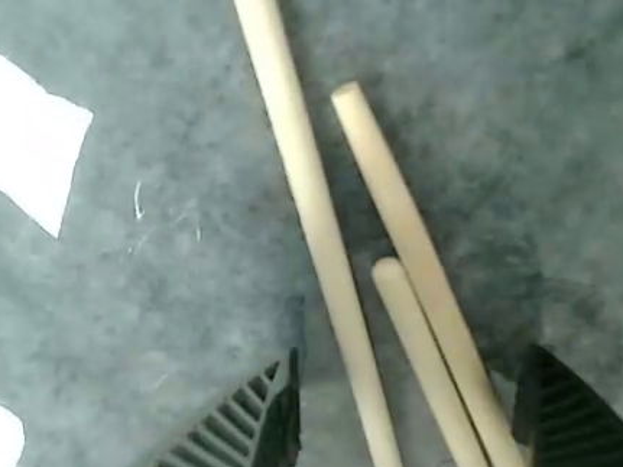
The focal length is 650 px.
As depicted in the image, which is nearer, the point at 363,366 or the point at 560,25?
the point at 560,25

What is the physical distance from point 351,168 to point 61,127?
0.04 meters

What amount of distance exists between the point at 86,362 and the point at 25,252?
0.02m

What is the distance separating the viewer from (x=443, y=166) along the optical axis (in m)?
0.10

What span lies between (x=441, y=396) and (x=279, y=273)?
0.121ft

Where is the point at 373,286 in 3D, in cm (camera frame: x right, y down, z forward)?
(1.0, 0.9, 10.6)

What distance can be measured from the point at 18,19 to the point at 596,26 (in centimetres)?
7.6

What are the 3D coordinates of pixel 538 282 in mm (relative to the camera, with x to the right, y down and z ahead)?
(36, 8, 103)

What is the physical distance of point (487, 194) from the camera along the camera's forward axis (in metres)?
0.10

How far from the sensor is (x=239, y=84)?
0.303 feet

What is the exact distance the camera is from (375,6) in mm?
86

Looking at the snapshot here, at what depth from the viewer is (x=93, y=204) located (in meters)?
0.10

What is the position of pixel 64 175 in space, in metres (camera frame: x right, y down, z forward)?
(-0.037, -0.009, 0.101)

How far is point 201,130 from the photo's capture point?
0.314 ft

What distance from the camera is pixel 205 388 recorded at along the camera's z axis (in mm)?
118

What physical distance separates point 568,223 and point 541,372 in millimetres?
26

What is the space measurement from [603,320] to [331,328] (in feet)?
0.15

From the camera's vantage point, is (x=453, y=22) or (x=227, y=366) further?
(x=227, y=366)

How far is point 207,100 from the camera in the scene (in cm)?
9.4

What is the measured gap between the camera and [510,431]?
11.5 cm

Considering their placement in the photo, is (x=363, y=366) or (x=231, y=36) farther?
(x=363, y=366)
